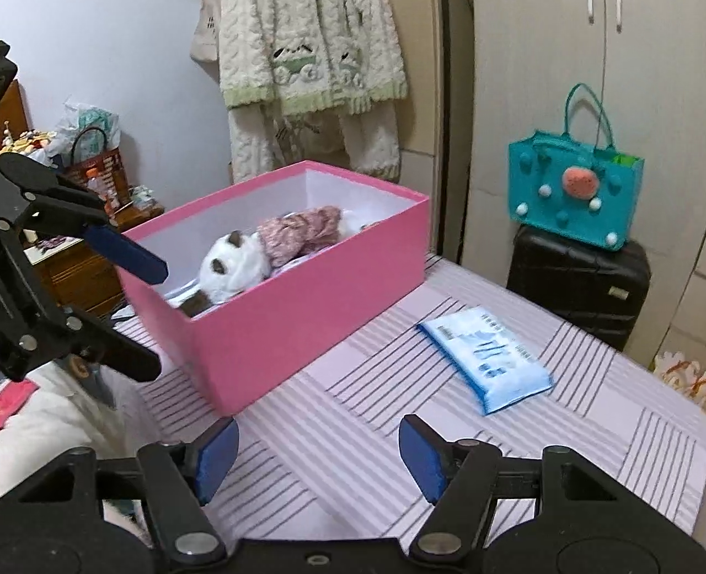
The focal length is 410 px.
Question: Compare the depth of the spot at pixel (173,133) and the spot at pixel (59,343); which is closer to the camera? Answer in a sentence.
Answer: The spot at pixel (59,343) is nearer the lens.

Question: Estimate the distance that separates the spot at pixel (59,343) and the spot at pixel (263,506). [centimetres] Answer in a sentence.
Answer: The distance is about 19.2 cm.

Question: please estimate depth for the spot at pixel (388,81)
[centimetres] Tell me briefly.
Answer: Approximately 109.6 cm.

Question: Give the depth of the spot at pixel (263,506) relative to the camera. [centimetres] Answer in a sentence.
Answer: The camera is 25.5 cm from the spot at pixel (263,506).

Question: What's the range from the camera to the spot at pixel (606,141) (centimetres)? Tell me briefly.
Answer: Maybe 83.3 cm.

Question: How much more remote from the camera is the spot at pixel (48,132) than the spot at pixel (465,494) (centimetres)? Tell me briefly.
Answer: by 87.7 cm

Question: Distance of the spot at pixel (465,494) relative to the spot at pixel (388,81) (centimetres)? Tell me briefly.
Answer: roughly 121.4 cm

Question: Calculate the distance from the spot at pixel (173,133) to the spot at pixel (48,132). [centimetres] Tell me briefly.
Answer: Best guess: 52.4 cm.

